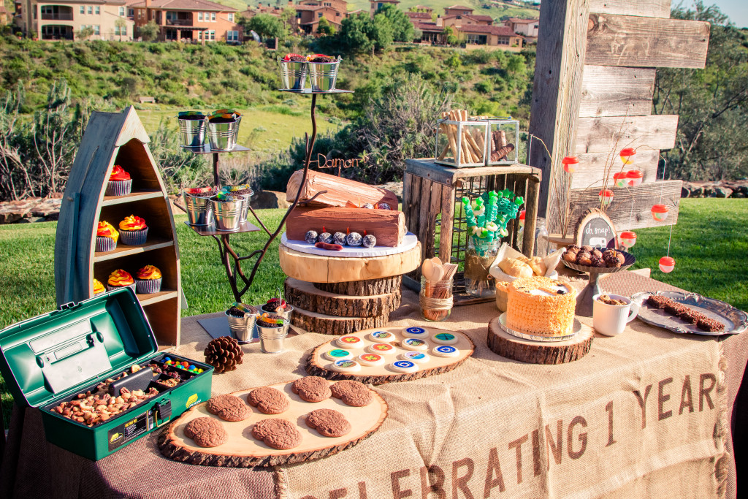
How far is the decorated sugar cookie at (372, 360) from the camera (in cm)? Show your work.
Endpoints: (357, 359), (385, 359)
True size ≈ 10.4 cm
Apparent size = 385 - 357 = 28 px
Focal length ≈ 590 px
Distance from the camera = focal length · true size / apparent size = 590 · 10.4 / 28 = 219.1 cm
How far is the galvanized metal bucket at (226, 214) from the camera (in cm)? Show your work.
Endpoints: (235, 198), (235, 230)
True size ≈ 11.9 cm
Apparent size = 230 - 198 = 32 px
Distance from the camera = focal length · true size / apparent size = 590 · 11.9 / 32 = 219.4 cm
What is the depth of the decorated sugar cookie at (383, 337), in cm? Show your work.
Endpoints: (368, 336), (395, 336)
True size ≈ 11.0 cm
Apparent size = 395 - 368 = 27 px
Distance from the camera = focal length · true size / apparent size = 590 · 11.0 / 27 = 240.4 cm
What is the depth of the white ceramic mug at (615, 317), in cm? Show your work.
Endpoints: (592, 313), (637, 313)
True size ≈ 19.6 cm
Apparent size = 637 - 592 = 45 px
Distance from the camera = focal length · true size / apparent size = 590 · 19.6 / 45 = 257.0 cm
